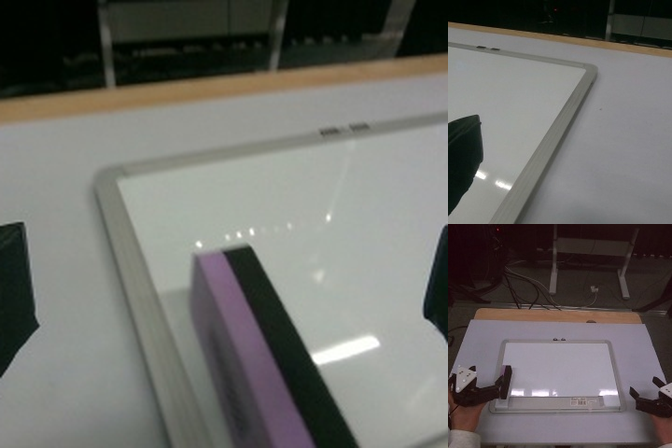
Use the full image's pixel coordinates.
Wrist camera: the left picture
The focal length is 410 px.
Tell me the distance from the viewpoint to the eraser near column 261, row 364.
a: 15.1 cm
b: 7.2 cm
a
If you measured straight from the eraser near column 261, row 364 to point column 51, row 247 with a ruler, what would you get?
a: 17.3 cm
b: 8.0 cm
a
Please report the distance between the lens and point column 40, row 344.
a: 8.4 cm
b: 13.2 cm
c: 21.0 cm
c
